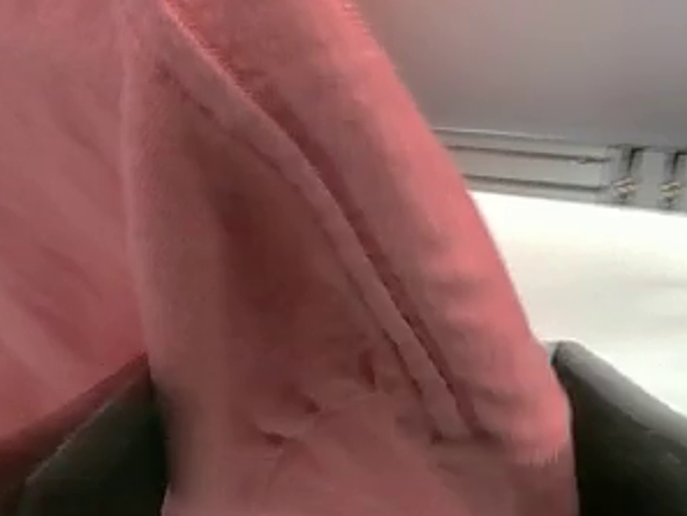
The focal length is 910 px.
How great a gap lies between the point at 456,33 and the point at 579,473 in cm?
58.3

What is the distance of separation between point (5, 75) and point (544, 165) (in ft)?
1.752

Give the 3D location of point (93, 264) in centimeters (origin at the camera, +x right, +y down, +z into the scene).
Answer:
(-4.5, 0.1, 16.6)

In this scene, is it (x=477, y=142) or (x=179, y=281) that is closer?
(x=179, y=281)

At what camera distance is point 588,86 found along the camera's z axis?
0.651 m

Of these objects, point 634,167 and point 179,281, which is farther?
point 634,167

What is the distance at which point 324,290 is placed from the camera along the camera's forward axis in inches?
4.45

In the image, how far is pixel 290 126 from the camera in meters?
0.106

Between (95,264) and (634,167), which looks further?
(634,167)

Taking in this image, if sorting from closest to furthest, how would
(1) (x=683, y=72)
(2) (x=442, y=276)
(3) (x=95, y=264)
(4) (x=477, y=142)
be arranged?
(2) (x=442, y=276) < (3) (x=95, y=264) < (1) (x=683, y=72) < (4) (x=477, y=142)

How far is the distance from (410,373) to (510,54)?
0.577 metres

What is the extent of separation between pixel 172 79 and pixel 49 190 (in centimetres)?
6.0

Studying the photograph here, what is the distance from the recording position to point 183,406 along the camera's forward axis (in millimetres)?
130

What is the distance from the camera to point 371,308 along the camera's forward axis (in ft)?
0.358

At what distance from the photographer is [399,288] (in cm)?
10.6

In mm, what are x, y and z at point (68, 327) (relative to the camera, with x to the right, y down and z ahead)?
(-55, 14, 181)

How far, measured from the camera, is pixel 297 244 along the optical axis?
11.3 cm

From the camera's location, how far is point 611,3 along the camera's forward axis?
599 mm

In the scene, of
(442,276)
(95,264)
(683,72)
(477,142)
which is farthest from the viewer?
(477,142)

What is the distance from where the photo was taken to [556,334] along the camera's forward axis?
20.57 inches

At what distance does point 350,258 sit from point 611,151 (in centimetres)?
57.5

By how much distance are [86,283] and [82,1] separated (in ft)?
0.185

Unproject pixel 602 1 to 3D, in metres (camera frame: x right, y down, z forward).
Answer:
(0.174, -0.172, 0.601)
